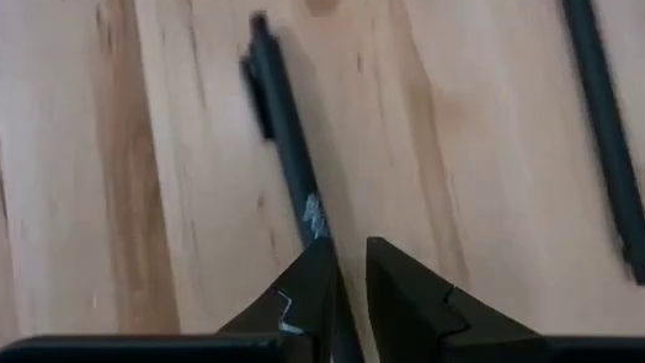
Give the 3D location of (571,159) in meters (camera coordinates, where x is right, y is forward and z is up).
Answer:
(0.097, 0.155, 0.009)

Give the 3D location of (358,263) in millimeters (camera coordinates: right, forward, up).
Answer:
(12, 133, -28)

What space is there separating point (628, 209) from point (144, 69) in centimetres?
18.3

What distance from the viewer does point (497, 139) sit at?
0.150m

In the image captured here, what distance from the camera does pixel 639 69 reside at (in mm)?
168

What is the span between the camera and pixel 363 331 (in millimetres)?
131

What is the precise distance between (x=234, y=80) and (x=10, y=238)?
0.082 m

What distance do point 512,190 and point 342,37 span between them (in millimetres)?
84

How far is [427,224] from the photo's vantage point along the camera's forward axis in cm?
14.0

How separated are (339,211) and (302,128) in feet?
0.100

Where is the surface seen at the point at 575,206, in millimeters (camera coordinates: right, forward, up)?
(97, 152, -9)

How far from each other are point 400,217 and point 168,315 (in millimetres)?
81

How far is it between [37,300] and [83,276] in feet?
0.045

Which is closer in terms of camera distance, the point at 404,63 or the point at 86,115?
the point at 86,115

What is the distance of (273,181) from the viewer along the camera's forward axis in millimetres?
132

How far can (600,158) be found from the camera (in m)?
0.157

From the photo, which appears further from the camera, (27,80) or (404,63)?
(404,63)

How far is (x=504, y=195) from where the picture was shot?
0.147m

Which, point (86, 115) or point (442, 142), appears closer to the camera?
point (86, 115)

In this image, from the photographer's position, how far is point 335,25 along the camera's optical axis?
14.4cm

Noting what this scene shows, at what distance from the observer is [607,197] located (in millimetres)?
155
